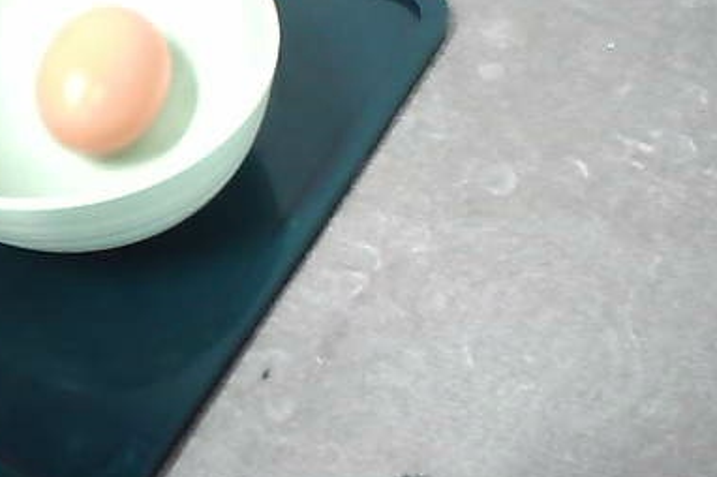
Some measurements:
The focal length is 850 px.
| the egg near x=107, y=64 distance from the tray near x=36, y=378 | 11 centimeters |
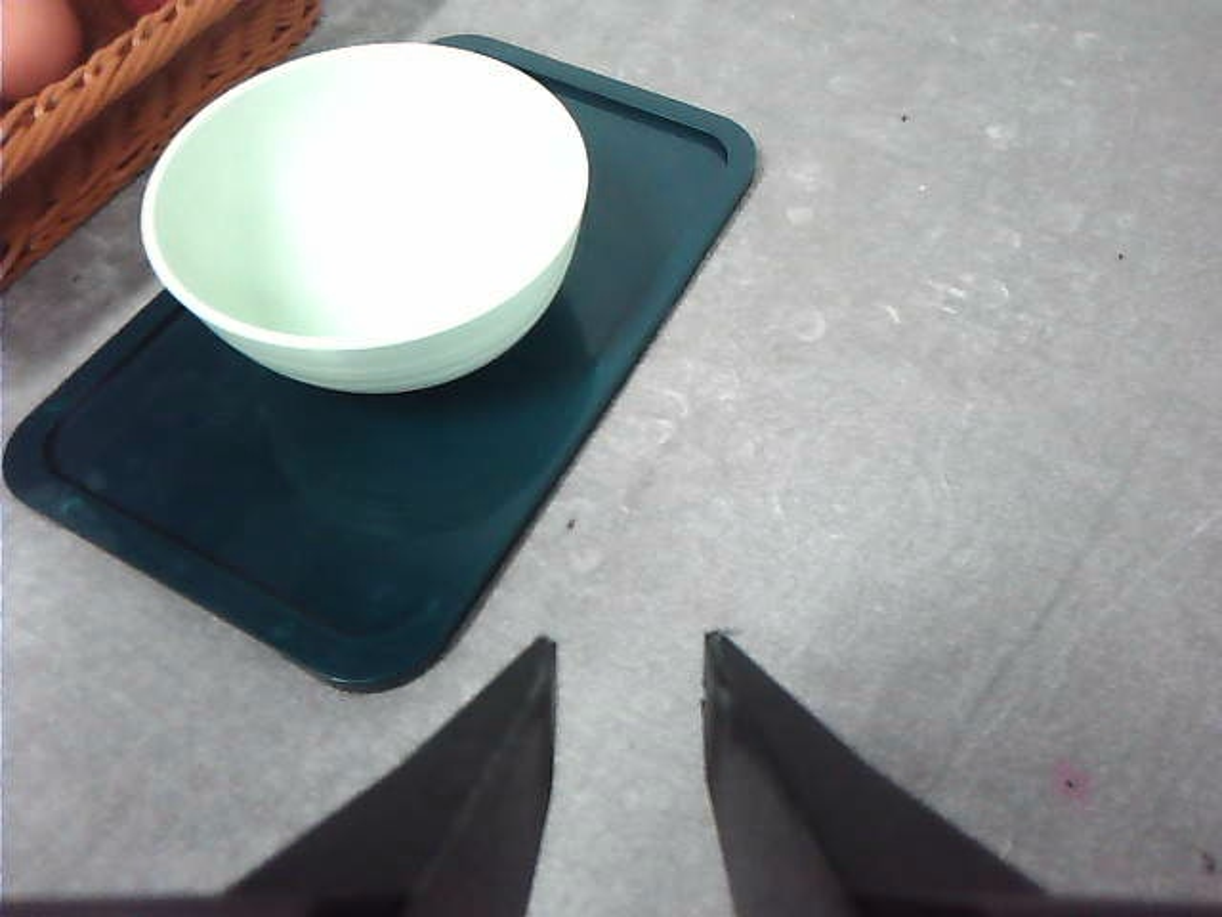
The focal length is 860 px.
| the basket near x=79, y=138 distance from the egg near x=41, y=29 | 7 centimeters |
